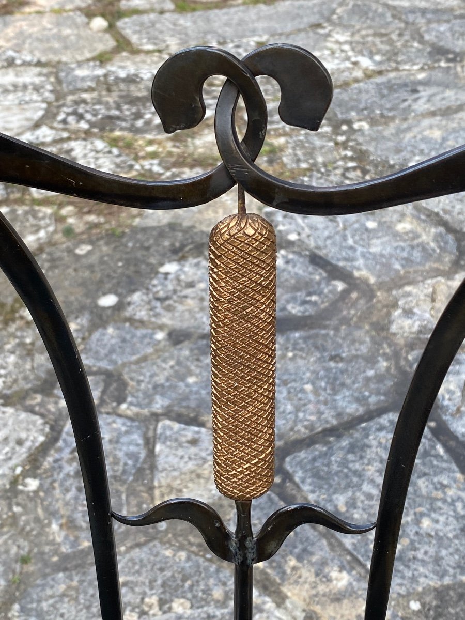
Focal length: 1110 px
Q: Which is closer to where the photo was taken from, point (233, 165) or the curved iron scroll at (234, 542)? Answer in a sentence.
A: That would be point (233, 165).
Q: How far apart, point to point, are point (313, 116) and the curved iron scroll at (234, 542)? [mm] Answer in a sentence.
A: My estimate is 266mm.
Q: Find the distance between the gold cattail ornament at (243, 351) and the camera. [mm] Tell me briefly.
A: Close to 588mm.
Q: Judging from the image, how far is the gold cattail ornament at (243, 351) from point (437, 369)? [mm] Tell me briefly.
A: About 105mm.
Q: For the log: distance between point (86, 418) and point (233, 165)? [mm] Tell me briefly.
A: Somewhere around 183mm.
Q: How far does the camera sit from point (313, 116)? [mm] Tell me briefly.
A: 536mm from the camera.
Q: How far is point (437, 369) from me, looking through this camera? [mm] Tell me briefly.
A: 596mm from the camera.
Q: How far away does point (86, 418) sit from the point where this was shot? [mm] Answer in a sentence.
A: That's 635mm.
